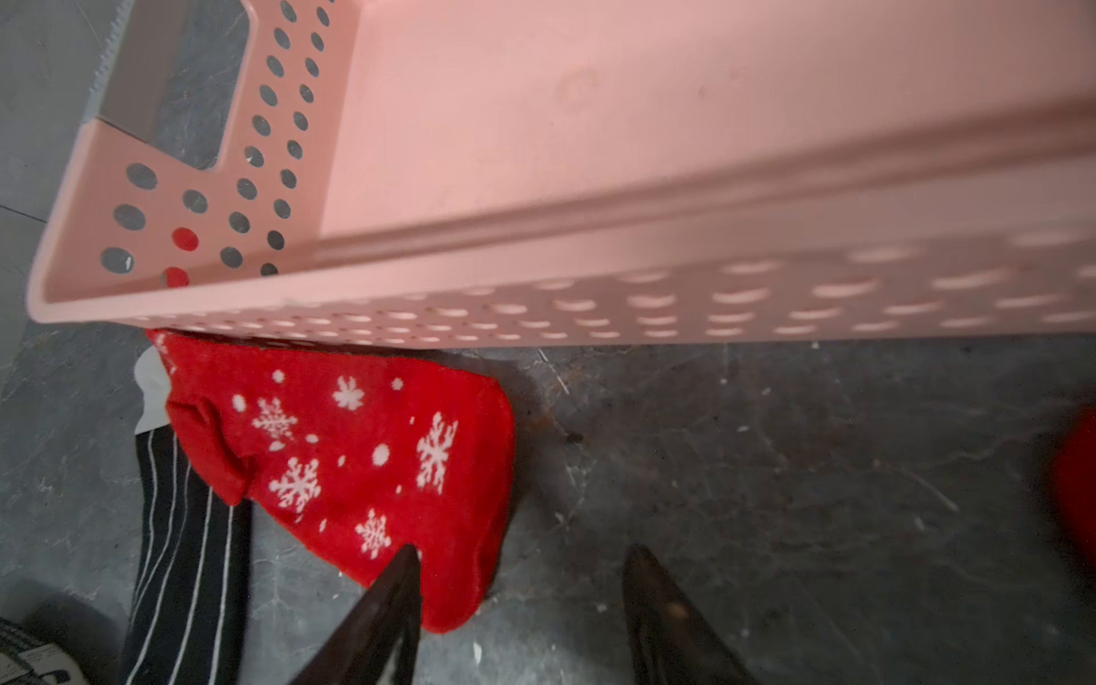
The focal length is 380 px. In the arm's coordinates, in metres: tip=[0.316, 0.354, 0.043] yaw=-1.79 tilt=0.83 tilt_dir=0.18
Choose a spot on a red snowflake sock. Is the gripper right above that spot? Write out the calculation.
Red snowflake sock: pixel (367, 448)
Where the gripper would land: (564, 542)
Gap right in the image ≈ -0.071 m
Gap up in the image ≈ 0.026 m
Image right, in the arm's axes = (cos(yaw), sin(yaw)) = (cos(-1.79), sin(-1.79)) = (-0.217, -0.976)
Image up, in the arm's axes = (-sin(yaw), cos(yaw)) = (0.976, -0.217)
Move = gap right · image right + gap up · image up = -0.071 · (-0.217, -0.976) + 0.026 · (0.976, -0.217) = (0.041, 0.064) m
New position = tip + move = (0.316, 0.354) + (0.041, 0.064) = (0.357, 0.418) m
Distance to move = √(0.041² + 0.064²) = 0.076 m
Lined up (within 0.02 m)? 0.076 ≥ 0.02, so no
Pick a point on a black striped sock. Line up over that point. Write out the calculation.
Black striped sock: pixel (184, 638)
Where the gripper would land: (564, 542)
Gap right in the image ≈ -0.162 m
Gap up in the image ≈ -0.045 m
Image right, in the arm's axes = (cos(yaw), sin(yaw)) = (cos(-1.79), sin(-1.79)) = (-0.217, -0.976)
Image up, in the arm's axes = (-sin(yaw), cos(yaw)) = (0.976, -0.217)
Move = gap right · image right + gap up · image up = -0.162 · (-0.217, -0.976) + (-0.045) · (0.976, -0.217) = (-0.009, 0.168) m
New position = tip + move = (0.316, 0.354) + (-0.009, 0.168) = (0.307, 0.522) m
Distance to move = √((-0.009)² + 0.168²) = 0.168 m
Already lined up (within 0.02 m)? 0.168 ≥ 0.02, so no
